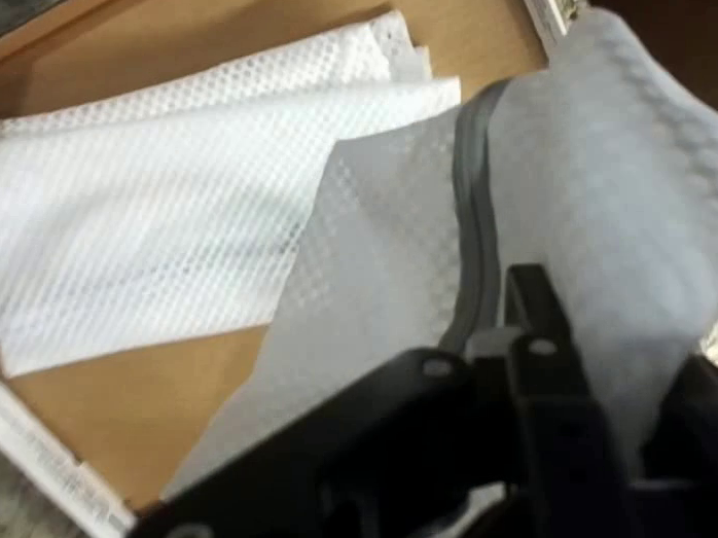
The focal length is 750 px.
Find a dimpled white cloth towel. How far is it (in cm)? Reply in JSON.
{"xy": [117, 207], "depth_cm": 41.4}
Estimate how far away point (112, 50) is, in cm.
40.5
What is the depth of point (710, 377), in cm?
12.1
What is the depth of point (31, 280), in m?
0.41
